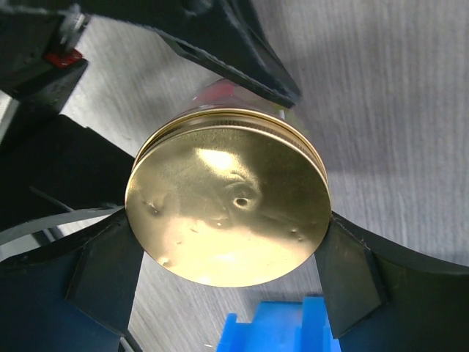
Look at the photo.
Q1. How far is the gold lid from me, looking through this camera?
A: 10.9cm B: 5.0cm C: 7.4cm
A1. A

